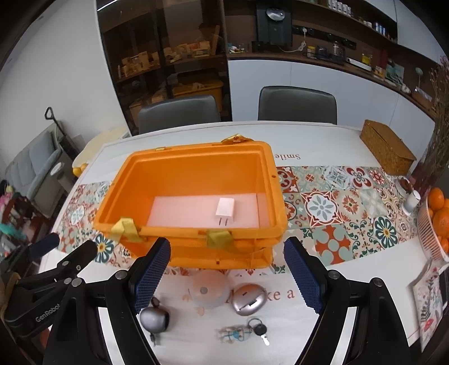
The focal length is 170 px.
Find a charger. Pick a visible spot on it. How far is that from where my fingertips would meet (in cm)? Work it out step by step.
Where the fingertips would meet: pixel (228, 241), depth ≈ 12.9 cm
Charger: pixel (224, 209), depth ≈ 35.3 cm
Ahead = object depth - fingertip depth = 35.3 - 12.9 = 22.4 cm
Right of the fingertips ≈ -0.6 cm
Down from the fingertips ≈ -0.4 cm
Straight-line distance = sqrt(ahead^2 + right^2 + down^2) = sqrt(22.4^2 + (-0.6)^2 + (-0.4)^2) = 22.4 cm
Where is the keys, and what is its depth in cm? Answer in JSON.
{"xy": [259, 330], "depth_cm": 22.1}
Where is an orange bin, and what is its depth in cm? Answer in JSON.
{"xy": [269, 196], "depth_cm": 24.2}
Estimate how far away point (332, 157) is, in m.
0.490
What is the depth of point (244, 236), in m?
0.193
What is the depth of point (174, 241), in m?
0.222
